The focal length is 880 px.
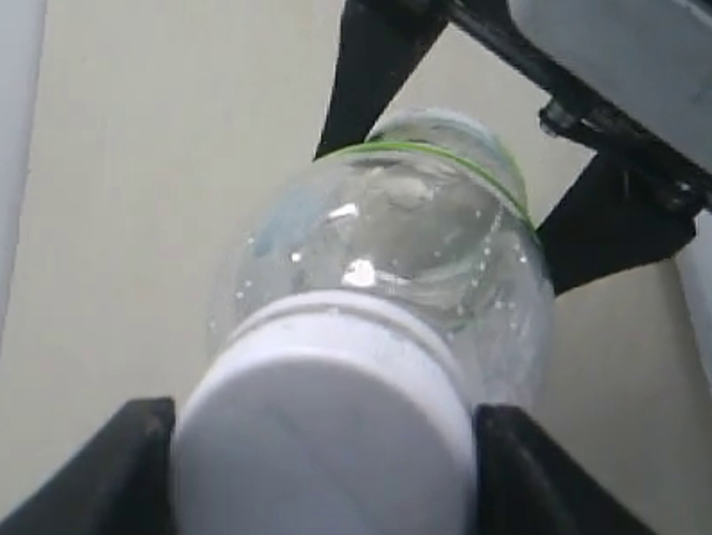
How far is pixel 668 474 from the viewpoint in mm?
294

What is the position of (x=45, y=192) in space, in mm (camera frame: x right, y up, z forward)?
(-154, 37, 432)

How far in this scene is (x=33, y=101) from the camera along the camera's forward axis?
447 mm

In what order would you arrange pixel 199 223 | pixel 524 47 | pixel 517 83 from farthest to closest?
pixel 199 223
pixel 517 83
pixel 524 47

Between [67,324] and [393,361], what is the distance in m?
0.339

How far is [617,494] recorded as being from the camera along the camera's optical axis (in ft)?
0.981

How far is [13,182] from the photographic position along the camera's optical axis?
0.445m

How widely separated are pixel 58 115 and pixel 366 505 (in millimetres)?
391

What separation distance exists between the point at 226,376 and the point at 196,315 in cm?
28.2

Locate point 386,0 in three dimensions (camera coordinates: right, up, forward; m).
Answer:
(0.008, 0.070, 0.231)

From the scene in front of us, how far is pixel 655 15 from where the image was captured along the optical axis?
5.60 inches

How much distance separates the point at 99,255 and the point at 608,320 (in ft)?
0.764

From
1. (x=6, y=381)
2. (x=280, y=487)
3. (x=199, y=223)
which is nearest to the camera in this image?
(x=280, y=487)

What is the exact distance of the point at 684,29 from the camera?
142 millimetres

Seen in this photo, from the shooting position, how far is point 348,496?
0.091 metres

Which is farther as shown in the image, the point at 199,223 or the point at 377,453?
the point at 199,223

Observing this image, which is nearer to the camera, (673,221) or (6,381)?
(673,221)

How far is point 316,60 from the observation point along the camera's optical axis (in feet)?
1.226

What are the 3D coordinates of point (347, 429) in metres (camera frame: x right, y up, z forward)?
(-0.001, -0.019, 0.104)

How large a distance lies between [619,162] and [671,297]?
93 millimetres

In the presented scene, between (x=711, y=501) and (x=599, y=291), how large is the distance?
0.074 meters

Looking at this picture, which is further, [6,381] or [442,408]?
[6,381]

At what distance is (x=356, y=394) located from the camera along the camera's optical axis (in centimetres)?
10.3
